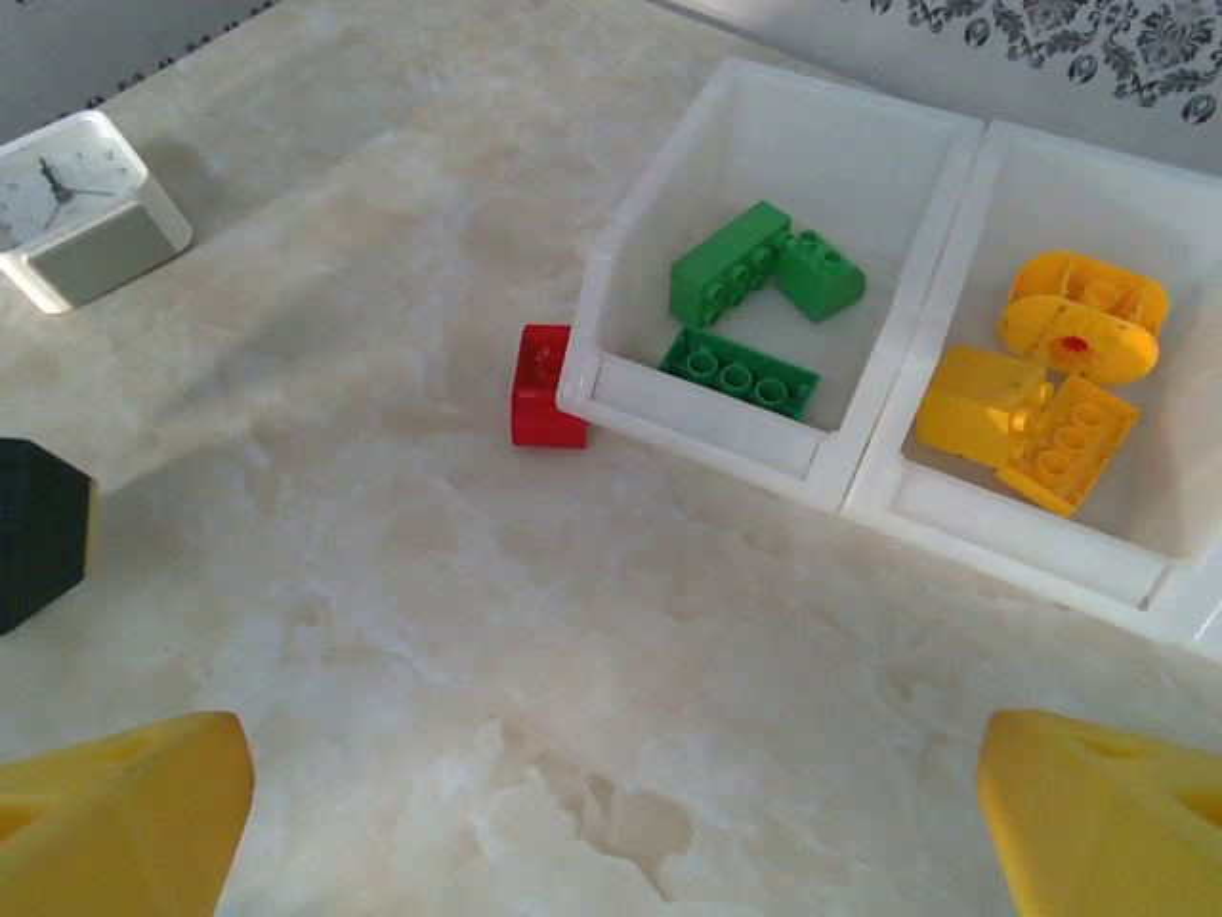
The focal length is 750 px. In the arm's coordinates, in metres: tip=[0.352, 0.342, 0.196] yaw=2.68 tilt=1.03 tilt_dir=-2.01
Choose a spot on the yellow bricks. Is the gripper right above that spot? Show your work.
Yellow bricks: pixel (1041, 411)
Spot straight below the gripper: (631, 877)
Gap right in the image ≈ 0.170 m
Gap up in the image ≈ 0.164 m
Image right, in the arm's axes = (cos(yaw), sin(yaw)) = (cos(2.68), sin(2.68)) = (-0.895, 0.445)
Image up, in the arm's axes = (-sin(yaw), cos(yaw)) = (-0.445, -0.895)
Move = gap right × image right + gap up × image up = 0.170 × (-0.895, 0.445) + 0.164 × (-0.445, -0.895) = (-0.225, -0.071) m
Goal = tip + move = (0.352, 0.342) + (-0.225, -0.071) = (0.127, 0.271) m
Distance to move = √((-0.225)² + (-0.071)²) = 0.236 m
Lined up (within 0.02 m)? 0.236 ≥ 0.02, so no
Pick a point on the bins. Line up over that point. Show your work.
Bins: pixel (699, 438)
Spot straight below the gripper: (631, 877)
Gap right in the image ≈ 0.029 m
Gap up in the image ≈ 0.150 m
Image right, in the arm's axes = (cos(yaw), sin(yaw)) = (cos(2.68), sin(2.68)) = (-0.895, 0.445)
Image up, in the arm's axes = (-sin(yaw), cos(yaw)) = (-0.445, -0.895)
Move = gap right × image right + gap up × image up = 0.029 × (-0.895, 0.445) + 0.150 × (-0.445, -0.895) = (-0.093, -0.121) m
Goal = tip + move = (0.352, 0.342) + (-0.093, -0.121) = (0.259, 0.221) m
Distance to move = √((-0.093)² + (-0.121)²) = 0.153 m
Lined up before the move (within 0.02 m)? 0.153 ≥ 0.02, so no
